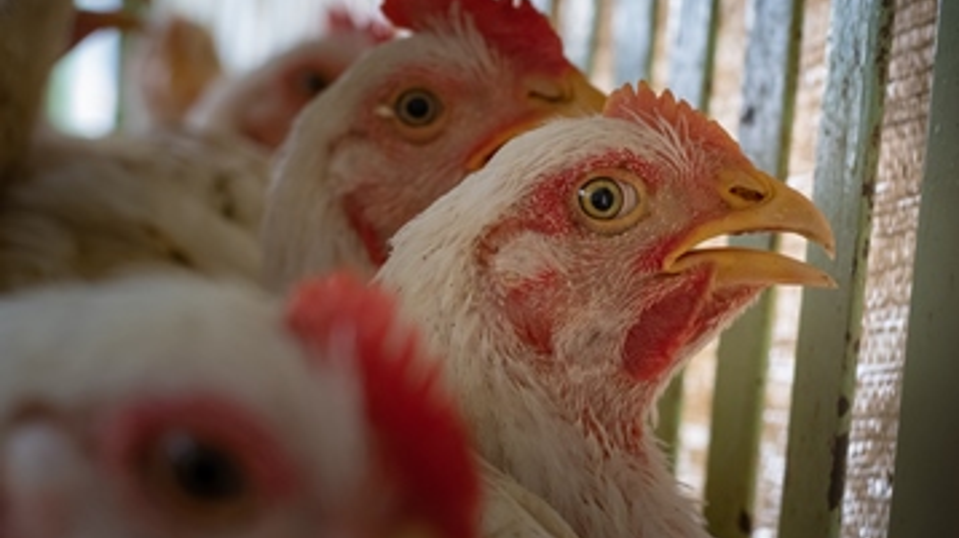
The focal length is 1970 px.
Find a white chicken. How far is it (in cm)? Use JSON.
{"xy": [413, 121], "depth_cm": 40.3}
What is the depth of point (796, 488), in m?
0.33
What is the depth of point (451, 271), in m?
0.31
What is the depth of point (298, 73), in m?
0.57
